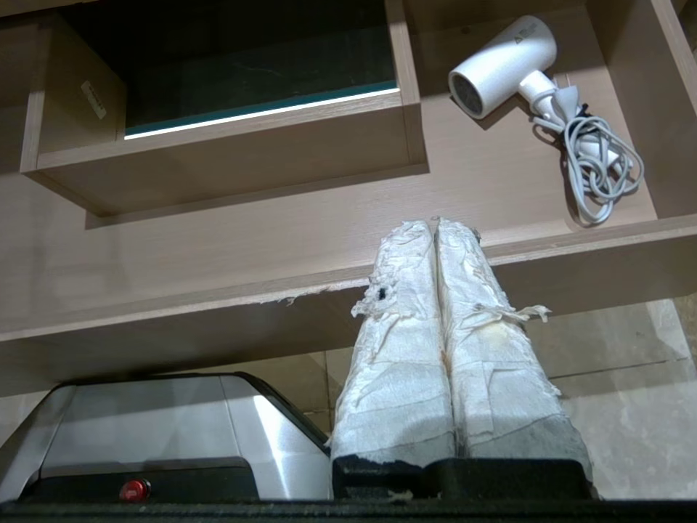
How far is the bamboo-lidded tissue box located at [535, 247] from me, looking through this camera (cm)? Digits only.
Can't see any bamboo-lidded tissue box.
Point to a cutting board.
Not in view.
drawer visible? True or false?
True.
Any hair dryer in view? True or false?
True.
